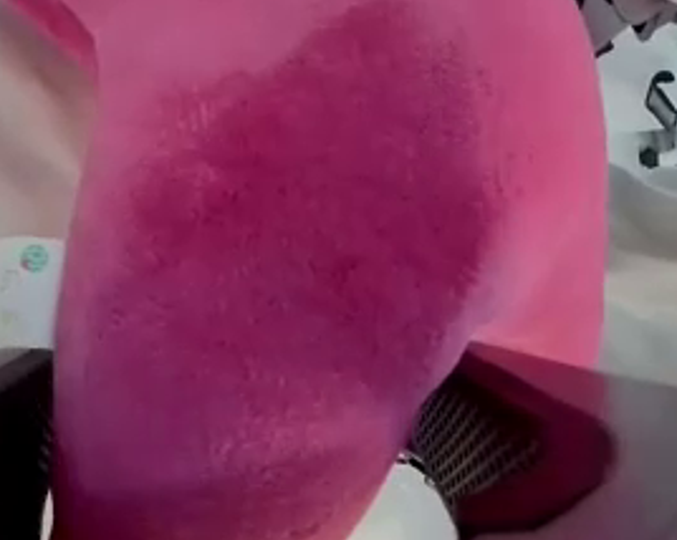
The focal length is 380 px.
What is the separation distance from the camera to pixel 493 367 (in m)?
0.074

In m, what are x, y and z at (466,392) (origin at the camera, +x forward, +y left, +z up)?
(0.073, -0.023, -0.023)

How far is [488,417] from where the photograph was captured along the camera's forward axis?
0.069 metres

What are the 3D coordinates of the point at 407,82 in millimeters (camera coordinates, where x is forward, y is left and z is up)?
(57, -12, 29)

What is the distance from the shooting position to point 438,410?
8.1 cm

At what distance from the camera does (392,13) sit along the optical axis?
6.2 cm

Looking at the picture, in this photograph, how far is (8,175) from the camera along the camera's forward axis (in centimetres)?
10.5

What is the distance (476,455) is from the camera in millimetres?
74

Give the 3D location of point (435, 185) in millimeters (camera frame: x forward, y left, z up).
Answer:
(72, -19, 15)

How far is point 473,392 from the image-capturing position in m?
0.071

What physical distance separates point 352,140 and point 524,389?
0.166 ft

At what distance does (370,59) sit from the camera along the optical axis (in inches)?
2.25

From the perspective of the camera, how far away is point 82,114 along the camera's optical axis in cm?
12.0
